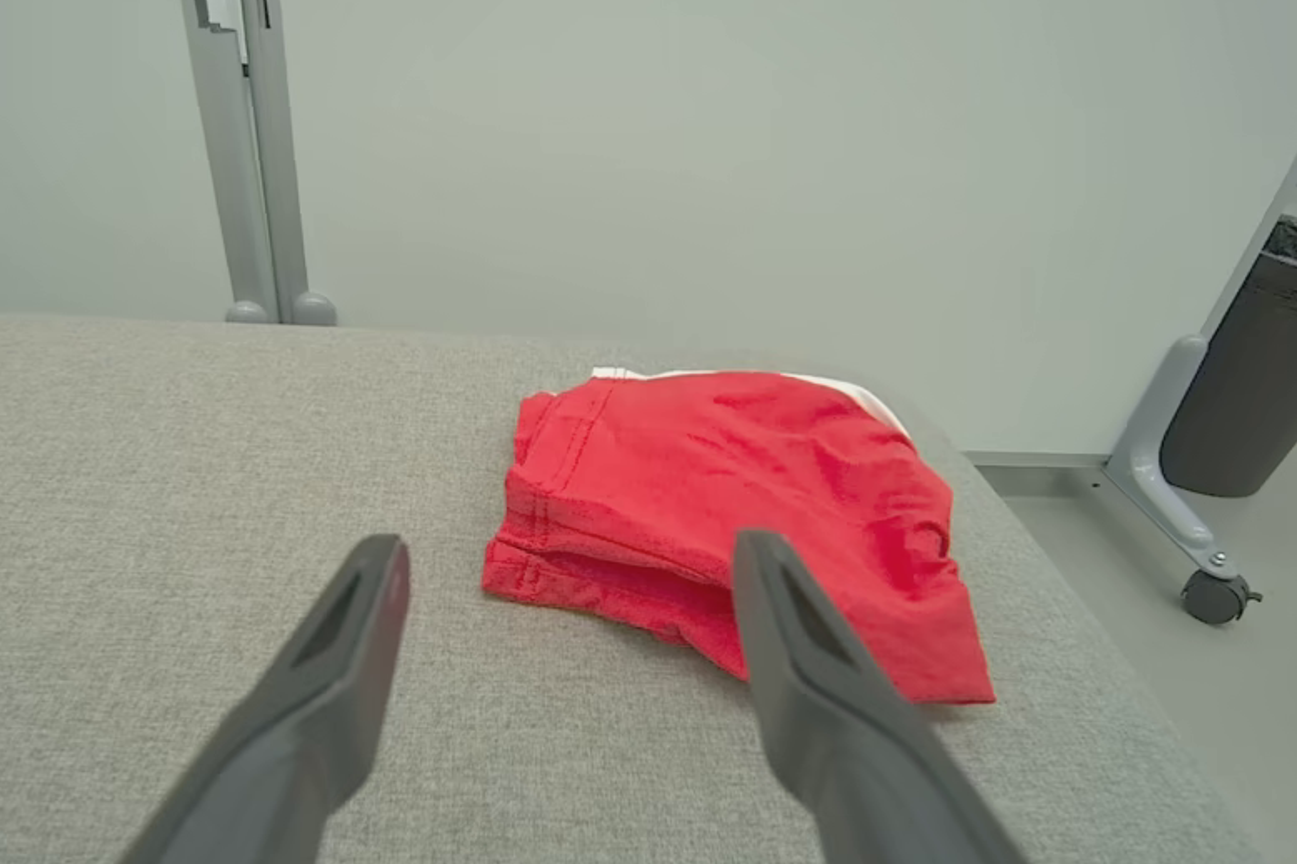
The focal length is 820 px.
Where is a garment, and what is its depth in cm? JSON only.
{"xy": [677, 457], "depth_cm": 29.4}
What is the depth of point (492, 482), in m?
0.335
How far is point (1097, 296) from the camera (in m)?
0.829
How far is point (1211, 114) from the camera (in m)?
0.720
